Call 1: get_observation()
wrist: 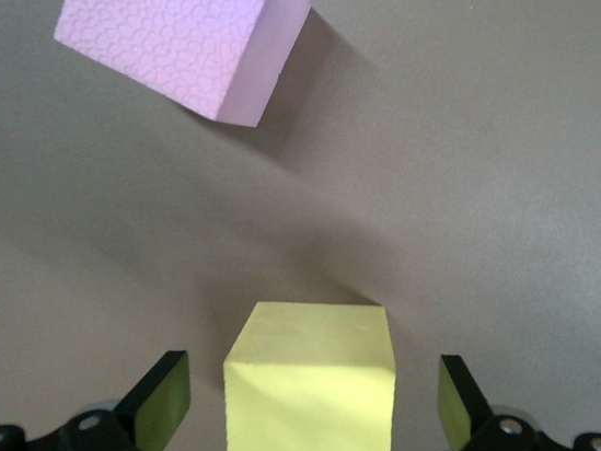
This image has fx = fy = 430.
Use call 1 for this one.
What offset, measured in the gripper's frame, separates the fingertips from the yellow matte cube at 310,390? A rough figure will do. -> The fingertips need to go 0 cm to the left, 0 cm down and 1 cm back.
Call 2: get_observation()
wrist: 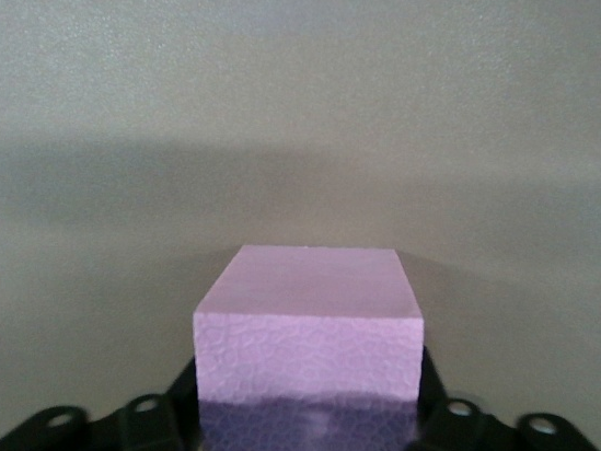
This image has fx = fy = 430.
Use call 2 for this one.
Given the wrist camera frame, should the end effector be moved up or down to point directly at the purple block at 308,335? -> Go up.
